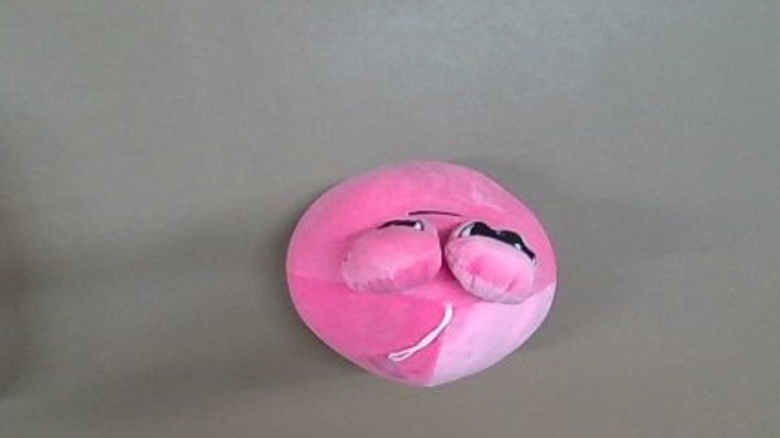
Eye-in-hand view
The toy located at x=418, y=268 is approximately 0.16 m in width.
